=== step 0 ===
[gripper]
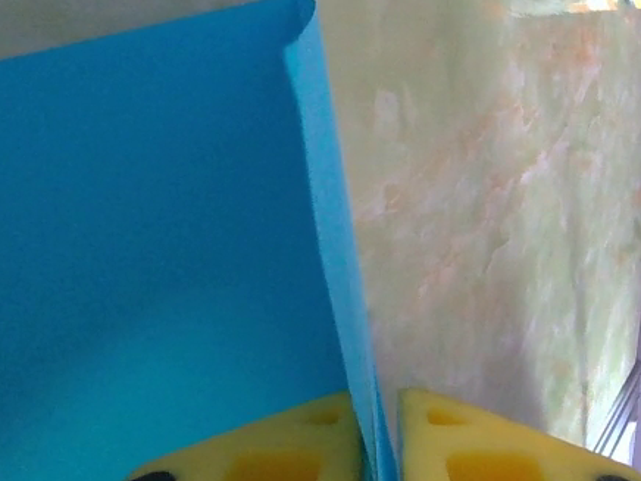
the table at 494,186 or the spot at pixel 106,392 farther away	The table at 494,186
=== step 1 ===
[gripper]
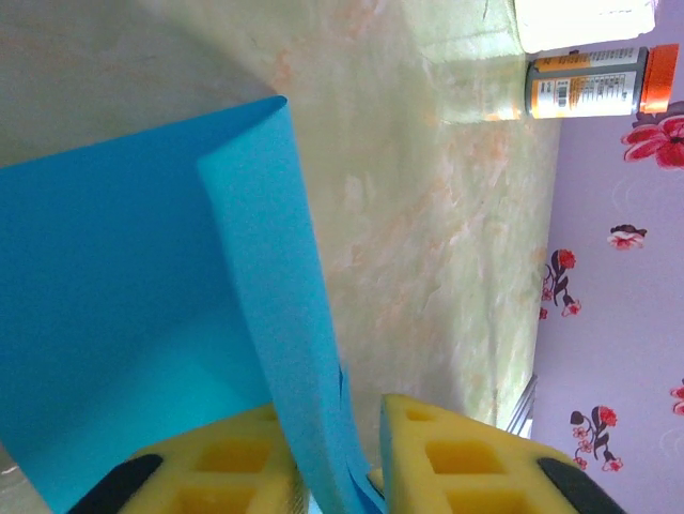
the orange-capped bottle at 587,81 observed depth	0.353 meters
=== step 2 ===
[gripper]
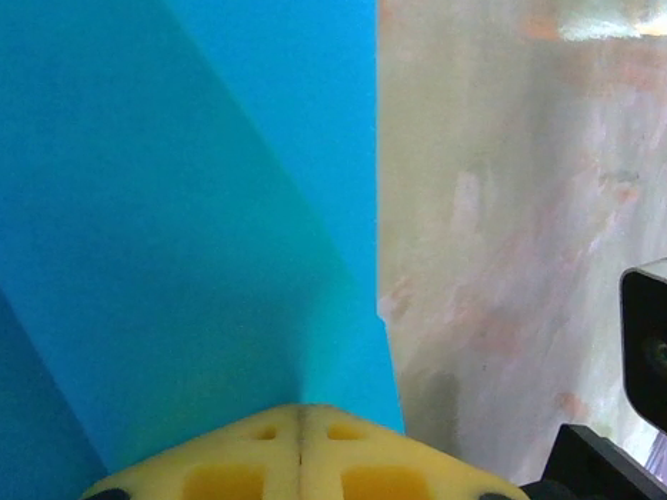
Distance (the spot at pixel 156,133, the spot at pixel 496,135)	0.100 meters
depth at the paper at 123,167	0.060 meters
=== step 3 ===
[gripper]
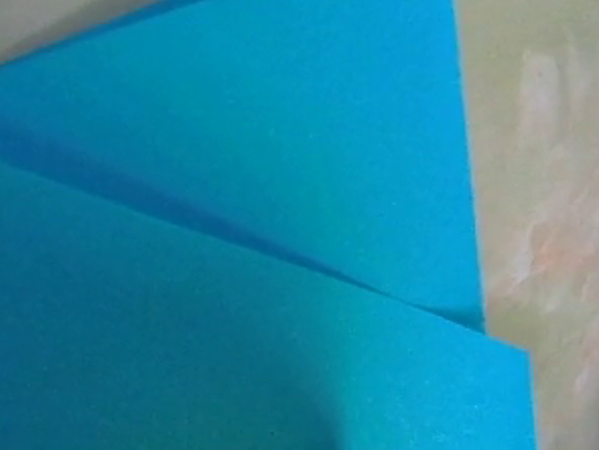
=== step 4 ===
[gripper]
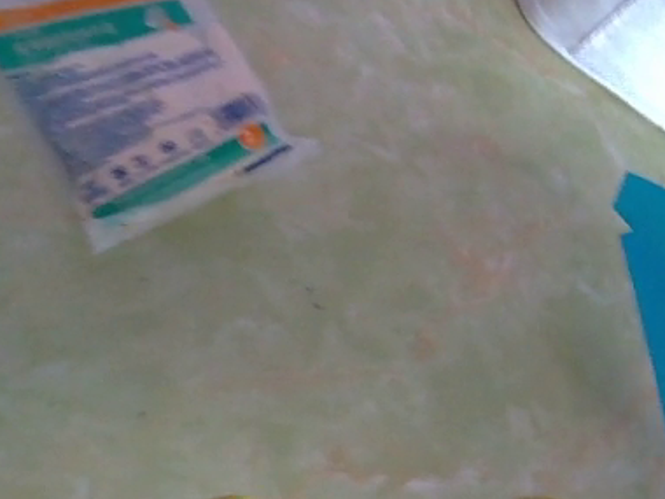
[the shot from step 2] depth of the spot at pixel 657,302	0.140 meters
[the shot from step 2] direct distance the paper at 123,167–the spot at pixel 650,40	0.252 meters
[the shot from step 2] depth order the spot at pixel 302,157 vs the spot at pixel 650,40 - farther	The spot at pixel 650,40
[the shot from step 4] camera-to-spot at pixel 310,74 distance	0.319 meters
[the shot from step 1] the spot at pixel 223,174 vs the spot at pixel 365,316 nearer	The spot at pixel 223,174
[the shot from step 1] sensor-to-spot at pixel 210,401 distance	0.113 meters
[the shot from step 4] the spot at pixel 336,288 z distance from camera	0.282 meters
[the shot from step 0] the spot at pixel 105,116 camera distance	0.097 meters
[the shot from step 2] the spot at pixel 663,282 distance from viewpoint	0.136 meters
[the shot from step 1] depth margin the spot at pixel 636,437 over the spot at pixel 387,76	0.422 meters
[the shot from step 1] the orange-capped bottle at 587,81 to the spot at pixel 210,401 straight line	0.391 meters
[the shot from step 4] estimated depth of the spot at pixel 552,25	0.400 meters
